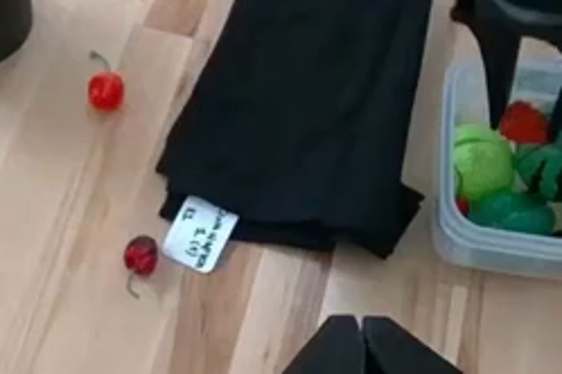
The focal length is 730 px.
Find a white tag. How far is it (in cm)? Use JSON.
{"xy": [197, 239], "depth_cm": 46.1}
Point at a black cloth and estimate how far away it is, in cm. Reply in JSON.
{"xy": [292, 127], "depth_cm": 49.3}
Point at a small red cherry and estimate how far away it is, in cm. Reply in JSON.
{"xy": [107, 84], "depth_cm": 48.4}
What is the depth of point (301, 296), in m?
0.456
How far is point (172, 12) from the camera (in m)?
0.531
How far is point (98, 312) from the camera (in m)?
0.441
